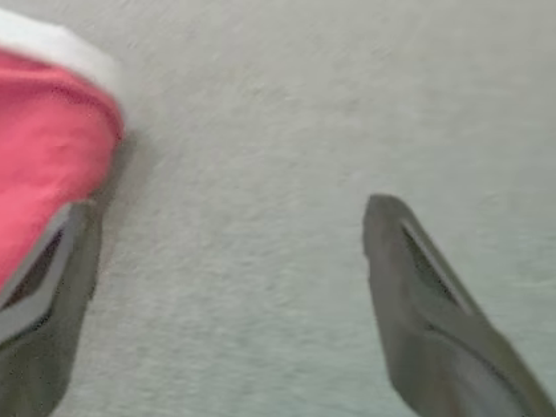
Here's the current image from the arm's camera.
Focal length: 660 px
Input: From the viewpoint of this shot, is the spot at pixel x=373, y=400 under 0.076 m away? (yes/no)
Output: No
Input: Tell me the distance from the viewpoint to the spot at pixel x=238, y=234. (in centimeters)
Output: Around 21.0 cm
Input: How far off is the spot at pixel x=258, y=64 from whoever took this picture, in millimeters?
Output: Around 268 mm
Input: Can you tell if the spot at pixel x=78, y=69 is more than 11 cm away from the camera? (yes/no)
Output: Yes
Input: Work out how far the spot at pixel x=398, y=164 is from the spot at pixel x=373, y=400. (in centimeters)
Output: Around 8.4 cm
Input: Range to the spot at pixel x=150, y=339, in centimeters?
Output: Around 19.0 cm
